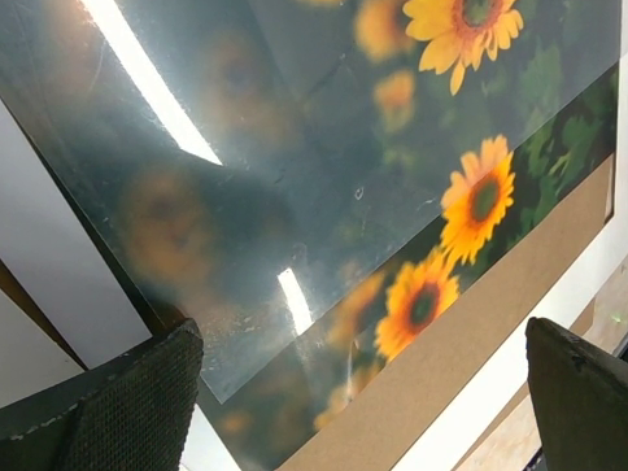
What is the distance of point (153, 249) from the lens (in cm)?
13.9

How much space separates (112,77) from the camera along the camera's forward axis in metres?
0.121

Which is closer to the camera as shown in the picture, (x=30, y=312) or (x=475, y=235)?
(x=30, y=312)

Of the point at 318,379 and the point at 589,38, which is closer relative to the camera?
the point at 318,379

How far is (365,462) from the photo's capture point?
23.1 cm

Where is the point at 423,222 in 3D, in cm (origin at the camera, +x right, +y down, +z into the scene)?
(4.0, -0.5, 20.2)

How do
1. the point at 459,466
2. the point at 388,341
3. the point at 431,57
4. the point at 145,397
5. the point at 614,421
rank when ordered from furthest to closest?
the point at 459,466
the point at 388,341
the point at 431,57
the point at 145,397
the point at 614,421

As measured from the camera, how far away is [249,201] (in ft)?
0.498

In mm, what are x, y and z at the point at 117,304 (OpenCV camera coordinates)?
(-47, 17, 138)

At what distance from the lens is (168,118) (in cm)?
13.1

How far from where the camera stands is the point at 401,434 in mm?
242

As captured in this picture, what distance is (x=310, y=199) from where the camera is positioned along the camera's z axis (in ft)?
0.540

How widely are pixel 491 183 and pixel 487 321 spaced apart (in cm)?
7.2

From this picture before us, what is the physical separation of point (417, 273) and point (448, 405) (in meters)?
0.089

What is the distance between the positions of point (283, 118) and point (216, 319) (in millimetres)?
58

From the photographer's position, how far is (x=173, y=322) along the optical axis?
5.87 inches

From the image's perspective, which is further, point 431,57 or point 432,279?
point 432,279

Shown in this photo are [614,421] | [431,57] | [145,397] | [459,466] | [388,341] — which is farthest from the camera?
[459,466]

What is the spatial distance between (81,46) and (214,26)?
3.0cm

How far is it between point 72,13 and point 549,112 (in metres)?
0.189

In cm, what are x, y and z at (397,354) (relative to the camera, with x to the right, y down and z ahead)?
(3.3, 4.7, 21.9)

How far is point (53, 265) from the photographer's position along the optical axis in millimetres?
126

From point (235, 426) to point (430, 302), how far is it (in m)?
0.090
